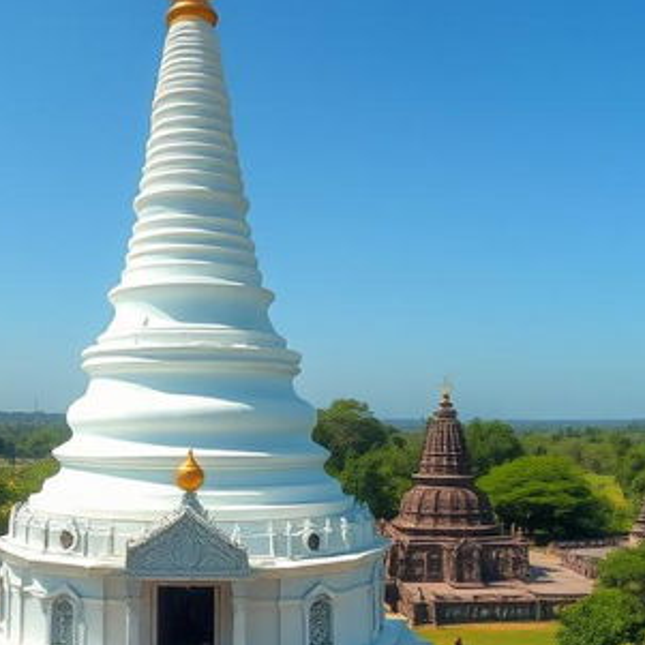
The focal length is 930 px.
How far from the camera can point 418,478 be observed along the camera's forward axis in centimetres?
6128

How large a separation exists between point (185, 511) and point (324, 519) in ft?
16.3

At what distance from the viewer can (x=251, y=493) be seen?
2553 centimetres

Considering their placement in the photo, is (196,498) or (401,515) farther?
(401,515)

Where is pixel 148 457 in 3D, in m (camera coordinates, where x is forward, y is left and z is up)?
(25.28, 4.83, -3.77)

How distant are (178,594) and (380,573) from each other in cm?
617

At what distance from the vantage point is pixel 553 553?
72.2 metres

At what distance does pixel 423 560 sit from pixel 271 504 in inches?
1338

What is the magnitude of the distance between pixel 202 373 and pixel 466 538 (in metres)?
35.1

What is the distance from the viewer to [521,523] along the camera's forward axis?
260 ft

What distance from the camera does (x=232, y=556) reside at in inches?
891

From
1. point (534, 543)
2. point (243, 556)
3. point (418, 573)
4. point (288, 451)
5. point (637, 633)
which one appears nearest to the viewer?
point (243, 556)

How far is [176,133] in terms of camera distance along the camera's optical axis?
98.4 ft

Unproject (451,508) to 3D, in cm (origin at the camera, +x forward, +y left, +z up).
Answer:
(5849, -762, -1146)

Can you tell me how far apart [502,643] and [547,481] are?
36632 millimetres

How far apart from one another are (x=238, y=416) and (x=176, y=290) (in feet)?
14.7

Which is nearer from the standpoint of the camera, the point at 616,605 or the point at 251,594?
the point at 251,594

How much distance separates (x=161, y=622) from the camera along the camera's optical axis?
93.3 ft

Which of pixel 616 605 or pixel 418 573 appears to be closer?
pixel 616 605

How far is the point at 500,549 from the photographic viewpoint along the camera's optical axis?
59.2 meters

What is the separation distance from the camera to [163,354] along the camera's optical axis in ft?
88.2

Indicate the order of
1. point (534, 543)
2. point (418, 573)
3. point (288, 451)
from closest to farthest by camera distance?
point (288, 451) < point (418, 573) < point (534, 543)

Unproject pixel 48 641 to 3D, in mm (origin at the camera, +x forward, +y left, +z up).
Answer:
(24252, 7405, -8659)
